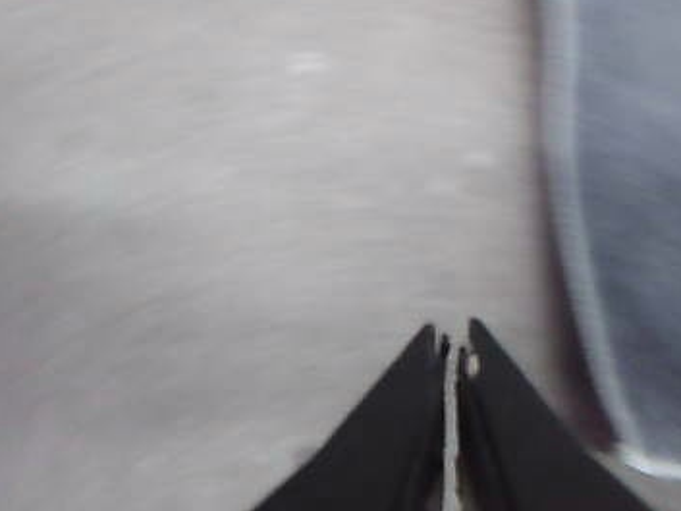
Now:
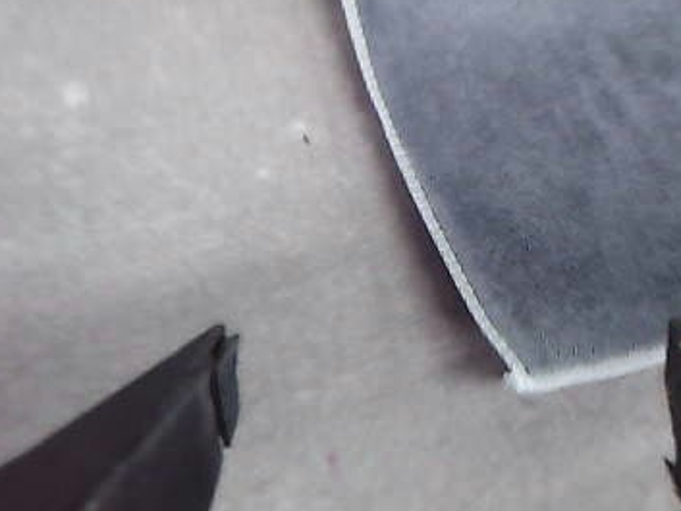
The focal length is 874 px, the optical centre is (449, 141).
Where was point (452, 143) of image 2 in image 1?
[610, 218]
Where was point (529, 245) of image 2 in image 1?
[654, 335]
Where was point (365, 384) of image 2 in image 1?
hidden
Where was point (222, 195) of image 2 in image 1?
[407, 193]
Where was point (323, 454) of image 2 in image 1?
hidden
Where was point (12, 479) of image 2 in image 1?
on the gripper
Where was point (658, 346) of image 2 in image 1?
out of view
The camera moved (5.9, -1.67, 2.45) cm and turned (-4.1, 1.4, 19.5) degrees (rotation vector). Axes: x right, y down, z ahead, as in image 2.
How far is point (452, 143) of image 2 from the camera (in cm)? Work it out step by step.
Match in image 1: (610, 218)
Lens distortion: small
With the camera's turn undone = (610, 218) rotated by (4.1, -1.4, -19.5) degrees = (594, 102)
Parallax in x = 594 - 452 = 142 px
Pixels from centre = 594 - 449 = 145 px
Depth = (focal length * move right - pixels from centre * move ahead) / parallax = (874 * 5.9 - 145 * 2.45) / 142 = (5156.6 - 355.25) / 142 = 4801.35 / 142 = 33.8 cm
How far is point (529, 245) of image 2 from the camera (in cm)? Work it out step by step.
Match in image 1: (654, 335)
Lens distortion: small
With the camera's turn undone = (654, 335) rotated by (4.1, -1.4, -19.5) degrees = (672, 196)
Parallax in x = 672 - 529 = 143 px
Pixels from centre = 672 - 449 = 223 px
Depth = (focal length * move right - pixels from centre * move ahead) / parallax = (874 * 5.9 - 223 * 2.45) / 143 = (5156.6 - 546.35) / 143 = 4610.25 / 143 = 32.2 cm
